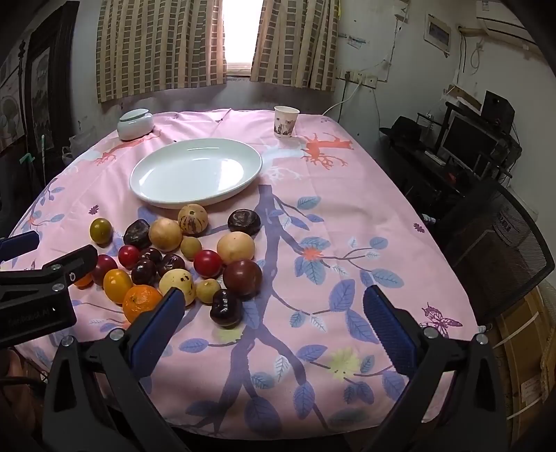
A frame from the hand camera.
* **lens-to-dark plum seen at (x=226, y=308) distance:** 18.3 centimeters
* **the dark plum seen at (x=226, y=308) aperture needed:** 3.0 centimeters
